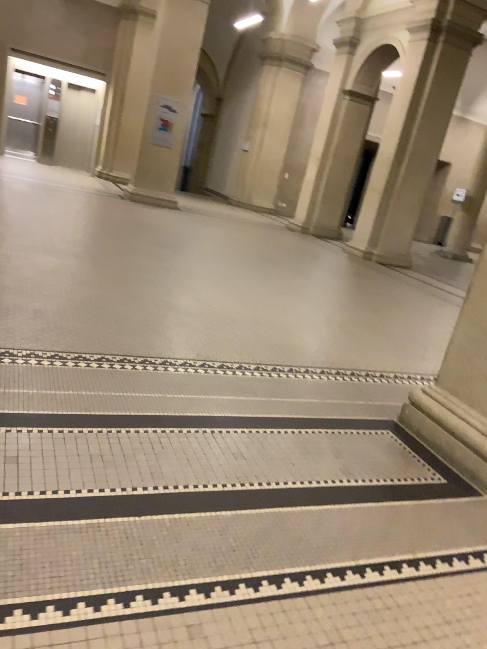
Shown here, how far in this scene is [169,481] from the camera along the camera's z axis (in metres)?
2.09

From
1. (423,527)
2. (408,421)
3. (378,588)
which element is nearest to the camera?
(378,588)

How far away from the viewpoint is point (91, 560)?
63.5 inches

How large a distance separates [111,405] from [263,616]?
4.26 ft

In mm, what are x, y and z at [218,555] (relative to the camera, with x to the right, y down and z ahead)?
(-80, 777, 1765)

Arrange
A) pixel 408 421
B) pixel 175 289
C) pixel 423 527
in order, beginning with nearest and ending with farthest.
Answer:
pixel 423 527 → pixel 408 421 → pixel 175 289

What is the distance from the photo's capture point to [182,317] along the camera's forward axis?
13.6 feet

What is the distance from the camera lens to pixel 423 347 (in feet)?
15.9

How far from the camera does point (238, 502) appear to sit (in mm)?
2066

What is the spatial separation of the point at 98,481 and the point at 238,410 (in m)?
1.01

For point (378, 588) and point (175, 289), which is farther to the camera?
point (175, 289)

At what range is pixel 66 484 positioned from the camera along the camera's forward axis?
1.92 m

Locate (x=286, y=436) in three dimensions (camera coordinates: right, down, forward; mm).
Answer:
(220, 594, 2707)

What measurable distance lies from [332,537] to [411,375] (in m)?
2.24

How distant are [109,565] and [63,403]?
1042 millimetres

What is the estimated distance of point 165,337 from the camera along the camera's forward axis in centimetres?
366

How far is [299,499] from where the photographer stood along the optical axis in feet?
7.17

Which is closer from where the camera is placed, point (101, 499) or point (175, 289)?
point (101, 499)

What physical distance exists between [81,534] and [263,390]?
162cm

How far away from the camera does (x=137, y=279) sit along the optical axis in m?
4.85

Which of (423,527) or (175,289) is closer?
(423,527)

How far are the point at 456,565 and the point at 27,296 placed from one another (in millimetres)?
3138

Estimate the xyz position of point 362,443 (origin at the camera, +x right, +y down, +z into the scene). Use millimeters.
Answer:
(624, 657, 2811)
